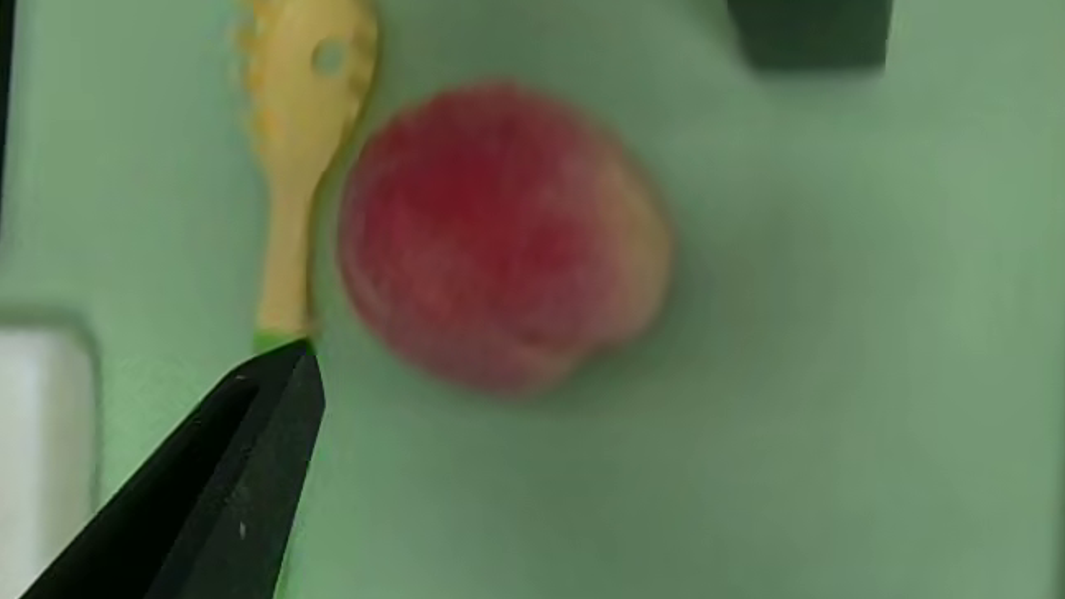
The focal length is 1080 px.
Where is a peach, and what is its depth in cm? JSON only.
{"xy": [497, 232], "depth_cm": 21.2}
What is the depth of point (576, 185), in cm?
22.0
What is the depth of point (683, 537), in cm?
27.8
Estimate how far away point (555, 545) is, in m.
0.285
